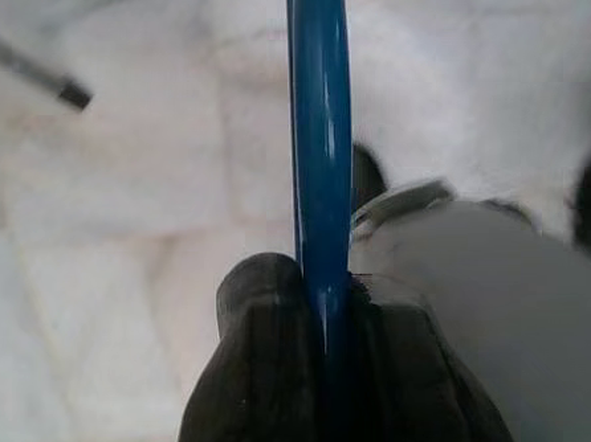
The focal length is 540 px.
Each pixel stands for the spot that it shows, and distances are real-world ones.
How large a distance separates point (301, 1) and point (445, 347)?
0.187 ft

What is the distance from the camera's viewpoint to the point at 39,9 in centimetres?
58.2

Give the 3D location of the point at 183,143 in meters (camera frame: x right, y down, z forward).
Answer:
(-0.127, -0.087, 0.607)

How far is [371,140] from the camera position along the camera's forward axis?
0.60 metres

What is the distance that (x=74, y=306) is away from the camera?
639 millimetres

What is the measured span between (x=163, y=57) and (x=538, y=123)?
0.42 m

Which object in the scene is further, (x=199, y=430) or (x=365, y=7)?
(x=365, y=7)

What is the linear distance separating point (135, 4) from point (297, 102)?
57.0cm

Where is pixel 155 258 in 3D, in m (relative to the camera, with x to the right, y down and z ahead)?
(-0.165, 0.045, 0.629)

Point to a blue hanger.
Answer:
(320,151)

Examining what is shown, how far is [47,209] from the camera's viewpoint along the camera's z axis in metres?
0.62

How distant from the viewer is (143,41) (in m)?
0.59

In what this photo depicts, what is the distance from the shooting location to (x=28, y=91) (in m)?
0.59

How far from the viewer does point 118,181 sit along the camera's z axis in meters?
0.61

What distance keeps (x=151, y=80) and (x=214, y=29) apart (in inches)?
3.47

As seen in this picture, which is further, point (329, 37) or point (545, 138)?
point (545, 138)

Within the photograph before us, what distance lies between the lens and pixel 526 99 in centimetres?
60.5
